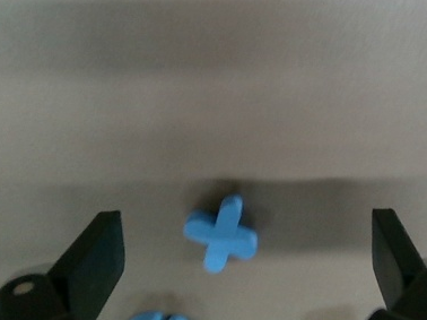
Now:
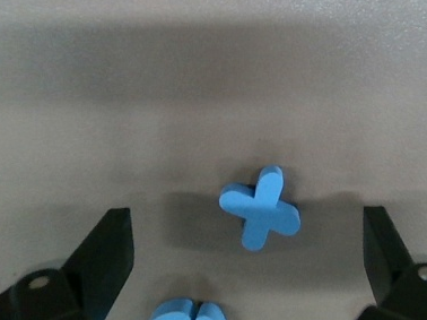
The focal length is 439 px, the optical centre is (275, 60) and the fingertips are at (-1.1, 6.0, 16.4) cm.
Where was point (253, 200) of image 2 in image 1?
[214, 228]
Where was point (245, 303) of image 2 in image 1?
[210, 315]
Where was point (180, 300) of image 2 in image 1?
[150, 313]
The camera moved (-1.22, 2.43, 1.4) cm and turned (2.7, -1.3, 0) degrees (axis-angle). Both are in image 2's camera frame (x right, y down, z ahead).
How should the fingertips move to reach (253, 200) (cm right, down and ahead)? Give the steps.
Same point in image 1: (214, 228)
Lens distortion: small
Corrected for the turn = (214, 228) rotated by (-2.7, 1.3, 0) degrees = (223, 252)
Disparity in y = 252 − 200 = 52 px
Pixels from centre = 252 − 60 = 192 px
Depth = (focal length × move down − pixels from centre × move ahead) / disparity = (439 × 2.43 − 192 × 1.4) / 52 = (1066.77 − 268.8) / 52 = 797.97 / 52 = 15.3 cm
Right of the camera = (x − centre x) × depth / focal length = (253 − 275) × 15.3 / 439 = -0.8 cm
Down from the camera = (y − centre y) × depth / focal length = (200 − 60) × 15.3 / 439 = 4.9 cm
From the fingertips = (right, down, depth) − fingertips = (-0.8, 4.9, 15.3) − (-1.1, 6.0, 16.4) = (0.3, -1.1, -1.1) cm
Would closing now pinch that exact spot? maybe
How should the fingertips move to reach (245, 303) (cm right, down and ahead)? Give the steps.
Same point in image 1: (210, 315)
Lens distortion: small
Corrected for the turn = (210, 315) rotated by (-2.7, 1.3, 0) degrees = (218, 343)
Disparity in y = 343 − 303 = 40 px
Pixels from centre = 343 − 60 = 283 px
Depth = (focal length × move down − pixels from centre × move ahead) / disparity = (439 × 2.43 − 283 × 1.4) / 40 = (1066.77 − 396.2) / 40 = 670.57 / 40 = 16.8 cm
Right of the camera = (x − centre x) × depth / focal length = (245 − 275) × 16.8 / 439 = -1.1 cm
Down from the camera = (y − centre y) × depth / focal length = (303 − 60) × 16.8 / 439 = 9.3 cm
From the fingertips = (right, down, depth) − fingertips = (-1.1, 9.3, 16.8) − (-1.1, 6.0, 16.4) = (0.0, 3.3, 0.4) cm
Would closing now pinch that exact spot? no
